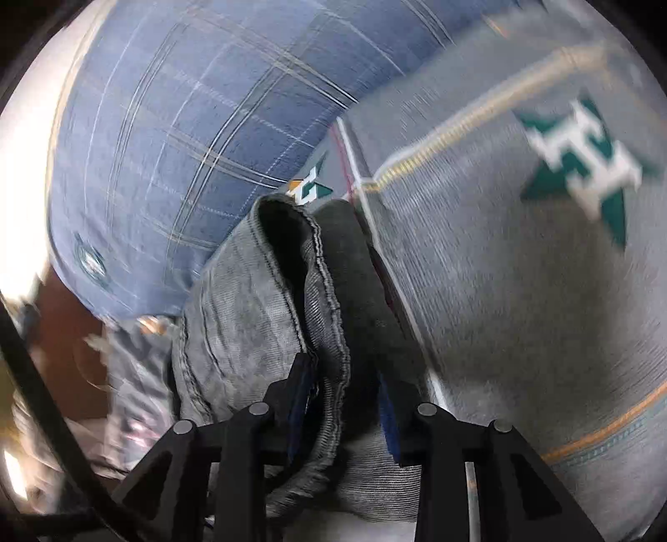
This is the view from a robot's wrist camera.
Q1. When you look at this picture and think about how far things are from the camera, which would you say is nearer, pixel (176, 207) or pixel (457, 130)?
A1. pixel (457, 130)

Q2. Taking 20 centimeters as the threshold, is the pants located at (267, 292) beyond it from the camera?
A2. no

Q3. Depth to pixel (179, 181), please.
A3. about 28.9 centimeters

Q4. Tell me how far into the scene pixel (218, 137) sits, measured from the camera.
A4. about 25.2 centimeters

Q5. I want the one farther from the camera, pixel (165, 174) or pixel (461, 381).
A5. pixel (165, 174)

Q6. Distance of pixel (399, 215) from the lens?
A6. about 15.4 centimeters

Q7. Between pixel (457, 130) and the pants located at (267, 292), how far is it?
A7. about 15.9 centimeters

